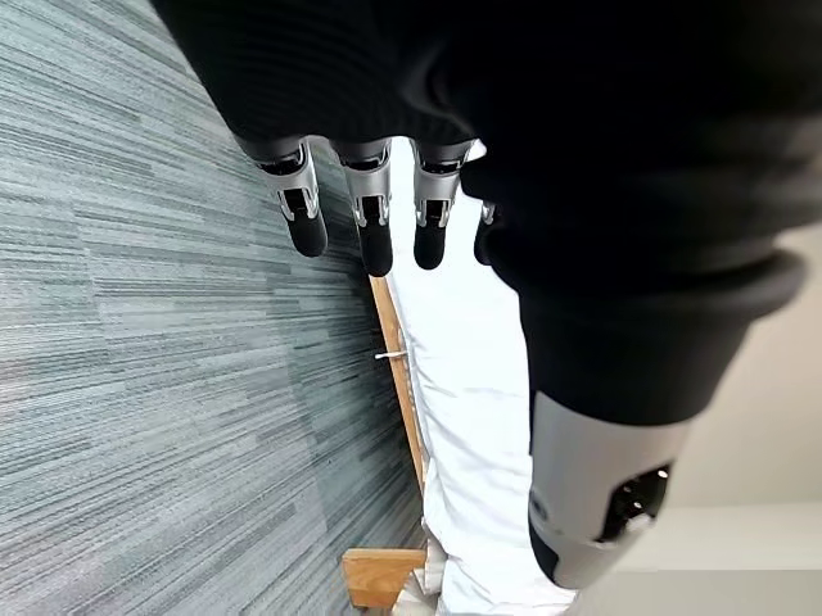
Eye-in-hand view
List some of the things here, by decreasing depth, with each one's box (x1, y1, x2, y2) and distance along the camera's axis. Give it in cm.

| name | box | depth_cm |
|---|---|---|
| wooden bed frame | [342, 278, 426, 608] | 96.1 |
| white bedsheet | [389, 139, 573, 616] | 81.7 |

